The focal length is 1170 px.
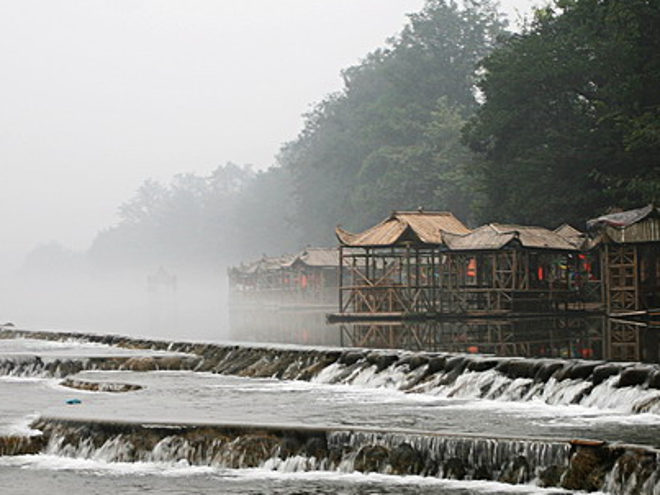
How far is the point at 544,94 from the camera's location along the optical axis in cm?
4696

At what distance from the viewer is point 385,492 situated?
12.0 m

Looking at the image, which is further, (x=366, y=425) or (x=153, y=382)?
(x=153, y=382)

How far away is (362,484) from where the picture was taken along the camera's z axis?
41.0 feet

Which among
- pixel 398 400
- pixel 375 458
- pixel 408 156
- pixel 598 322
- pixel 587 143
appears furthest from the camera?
pixel 408 156

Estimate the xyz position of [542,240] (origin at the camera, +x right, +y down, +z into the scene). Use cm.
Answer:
(720, -25, 3985)

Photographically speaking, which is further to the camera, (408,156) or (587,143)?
(408,156)

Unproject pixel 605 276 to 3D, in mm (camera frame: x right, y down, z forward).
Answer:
(8365, 875, 35834)

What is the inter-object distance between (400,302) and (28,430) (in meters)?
28.9

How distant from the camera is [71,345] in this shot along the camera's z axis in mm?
31286

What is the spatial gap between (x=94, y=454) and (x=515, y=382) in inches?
272

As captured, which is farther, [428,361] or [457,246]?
[457,246]

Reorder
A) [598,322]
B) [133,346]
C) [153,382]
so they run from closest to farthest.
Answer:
[153,382] < [133,346] < [598,322]

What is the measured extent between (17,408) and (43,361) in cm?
713

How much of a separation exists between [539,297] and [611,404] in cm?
2467

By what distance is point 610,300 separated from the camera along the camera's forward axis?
36.6 meters

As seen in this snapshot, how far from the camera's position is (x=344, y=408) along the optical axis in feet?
56.5

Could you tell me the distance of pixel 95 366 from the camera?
25100 mm

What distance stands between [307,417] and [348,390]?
4340 millimetres

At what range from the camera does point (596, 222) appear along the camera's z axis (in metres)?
36.1

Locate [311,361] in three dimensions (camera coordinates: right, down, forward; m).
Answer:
(-0.35, 2.21, 22.72)

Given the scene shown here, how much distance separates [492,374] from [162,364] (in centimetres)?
900

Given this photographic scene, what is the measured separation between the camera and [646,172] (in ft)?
123
